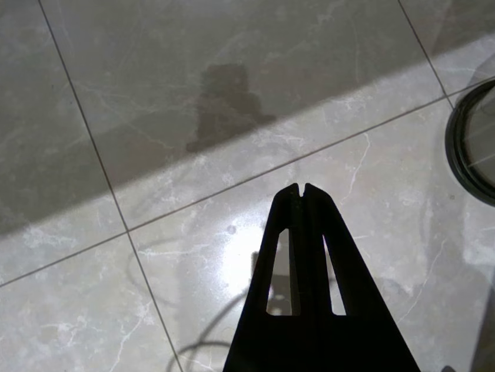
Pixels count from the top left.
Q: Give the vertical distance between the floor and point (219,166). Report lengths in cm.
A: 0.0 cm
